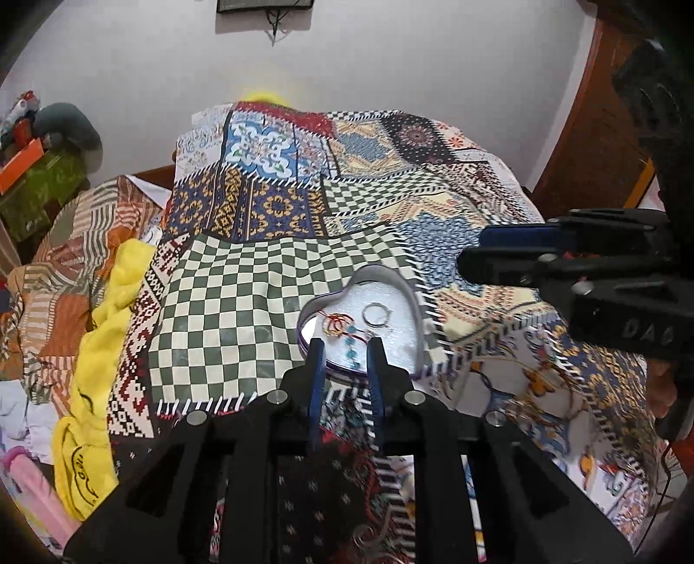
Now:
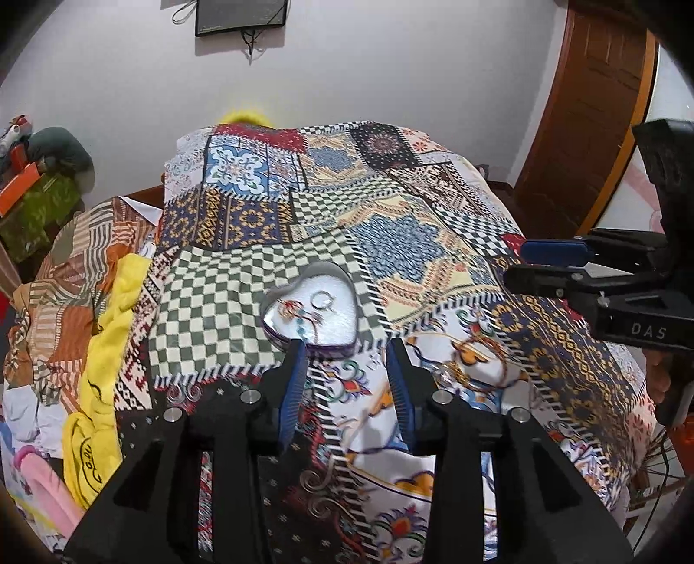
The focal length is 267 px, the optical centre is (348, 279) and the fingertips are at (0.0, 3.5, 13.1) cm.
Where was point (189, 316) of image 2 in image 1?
[202, 326]
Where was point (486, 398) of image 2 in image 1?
[555, 432]
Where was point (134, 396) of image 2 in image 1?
[132, 420]
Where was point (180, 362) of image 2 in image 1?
[190, 386]
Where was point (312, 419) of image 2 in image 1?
[364, 464]
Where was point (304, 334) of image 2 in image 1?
[356, 358]
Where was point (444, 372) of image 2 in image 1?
[519, 407]
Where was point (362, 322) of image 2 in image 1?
[421, 342]
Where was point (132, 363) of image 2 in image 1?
[129, 379]
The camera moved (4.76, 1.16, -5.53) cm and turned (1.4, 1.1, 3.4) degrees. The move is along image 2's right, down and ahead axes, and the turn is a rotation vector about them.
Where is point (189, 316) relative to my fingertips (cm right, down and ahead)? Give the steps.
Match in image 1: (202, 326)
Lens distortion: large, but it mostly cancels out here
With the camera's turn undone = (202, 326) rotated by (-1.4, -1.1, -3.4) degrees = (198, 342)
Parallax in y = 342 - 316 = 26 px
Pixels from centre = 342 - 279 = 63 px
Depth = (focal length * move down - pixels from centre * move ahead) / parallax = (267 * 1.16 - 63 * (-5.53)) / 26 = (309.72 - (-348.39)) / 26 = 658.11 / 26 = 25.3 cm
Right of the camera ≈ -17.3 cm
Down from the camera ≈ 4.0 cm
Offset = (right, down, depth) - fingertips = (-17.3, 4.0, 25.3) - (0.0, 3.5, 13.1) = (-17.3, 0.5, 12.2) cm
Would closing now pinch that exact spot? no
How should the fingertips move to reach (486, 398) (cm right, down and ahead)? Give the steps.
Match in image 1: (555, 432)
Lens distortion: too large to triangulate
Estimated depth ≈ 19.0 cm
Right of the camera ≈ 11.8 cm
Down from the camera ≈ 10.1 cm
Offset = (right, down, depth) - fingertips = (11.8, 10.1, 19.0) - (0.0, 3.5, 13.1) = (11.8, 6.6, 5.9) cm
Would closing now pinch that exact spot? no
